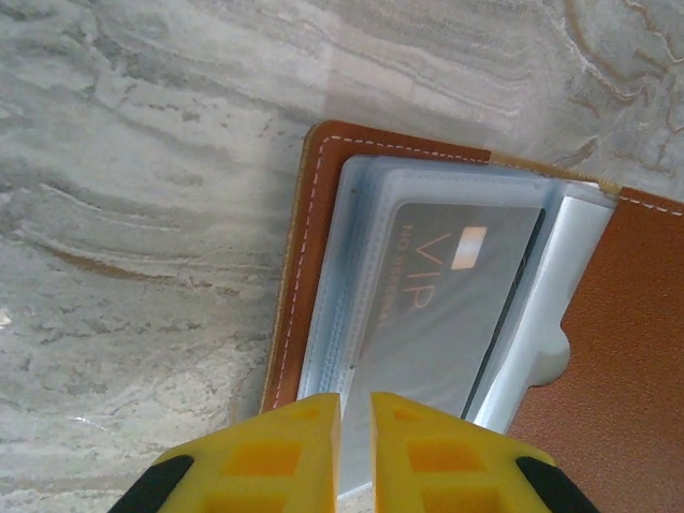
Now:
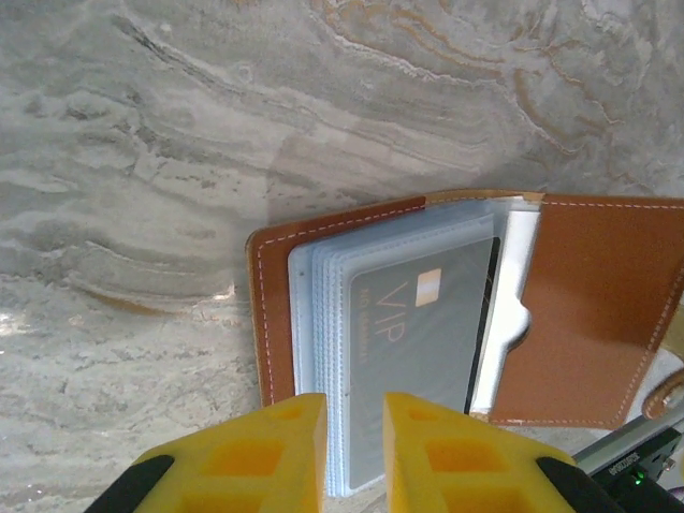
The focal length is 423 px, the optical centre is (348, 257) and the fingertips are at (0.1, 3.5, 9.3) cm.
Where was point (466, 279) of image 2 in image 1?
[505, 252]
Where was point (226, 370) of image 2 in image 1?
[223, 347]
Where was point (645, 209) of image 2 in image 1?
out of view
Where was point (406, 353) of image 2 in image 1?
[425, 329]
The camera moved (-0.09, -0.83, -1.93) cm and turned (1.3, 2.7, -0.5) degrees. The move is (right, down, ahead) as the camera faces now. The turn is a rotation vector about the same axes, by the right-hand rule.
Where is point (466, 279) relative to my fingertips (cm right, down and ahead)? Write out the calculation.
Match in image 1: (505, 252)
Lens distortion: small
Corrected for the turn = (505, 252) rotated by (-1.3, -2.7, 0.5) degrees = (483, 263)
Disparity in x = 483 - 466 = 17 px
Pixels from centre = 483 - 348 = 135 px
Depth = (focal length × move right - pixels from centre × move ahead) / disparity = (423 × (-0.09) - 135 × (-1.93)) / 17 = (-38.07 - (-260.55)) / 17 = 222.48 / 17 = 13.1 cm
Right of the camera = (x - centre x) × depth / focal length = (466 - 348) × 13.1 / 423 = 3.7 cm
Down from the camera = (y - centre y) × depth / focal length = (279 - 257) × 13.1 / 423 = 0.7 cm
Offset = (right, down, depth) - fingertips = (3.7, 0.7, 13.1) - (0.1, 3.5, 9.3) = (3.6, -2.8, 3.8) cm
If I closed now, would that point be between the fingertips? no
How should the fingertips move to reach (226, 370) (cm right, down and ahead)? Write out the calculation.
Match in image 1: (223, 347)
Lens distortion: small
Corrected for the turn = (223, 347) rotated by (-1.3, -2.7, 0.5) degrees = (199, 357)
Disparity in x = 199 - 226 = -27 px
Pixels from centre = 199 - 348 = -149 px
Depth = (focal length × move right - pixels from centre × move ahead) / disparity = (423 × (-0.09) - (-149) × (-1.93)) / (-27) = (-38.07 - 287.57) / (-27) = -325.64 / (-27) = 12.1 cm
Right of the camera = (x - centre x) × depth / focal length = (226 - 348) × 12.1 / 423 = -3.5 cm
Down from the camera = (y - centre y) × depth / focal length = (370 - 257) × 12.1 / 423 = 3.2 cm
Offset = (right, down, depth) - fingertips = (-3.5, 3.2, 12.1) - (0.1, 3.5, 9.3) = (-3.6, -0.3, 2.8) cm
If I closed now, would that point be between the fingertips? no
